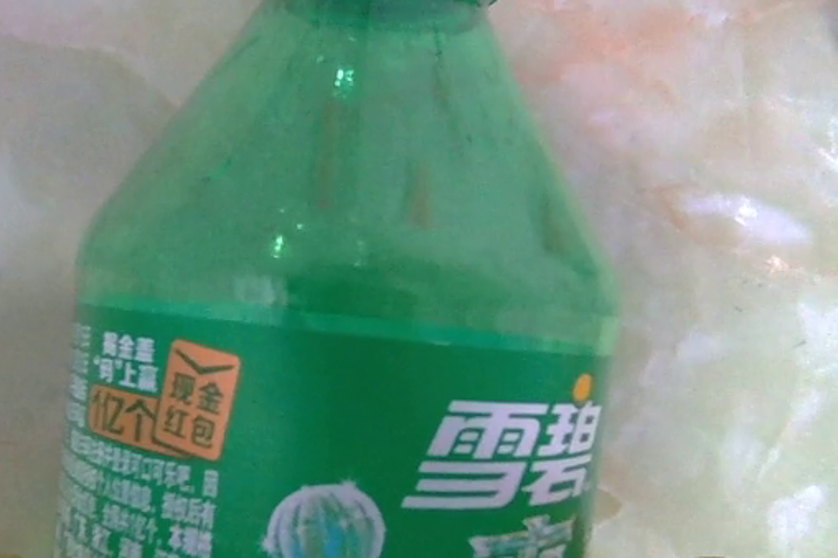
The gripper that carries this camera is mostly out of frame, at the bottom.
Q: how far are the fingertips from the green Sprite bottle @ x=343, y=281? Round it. 4 cm.
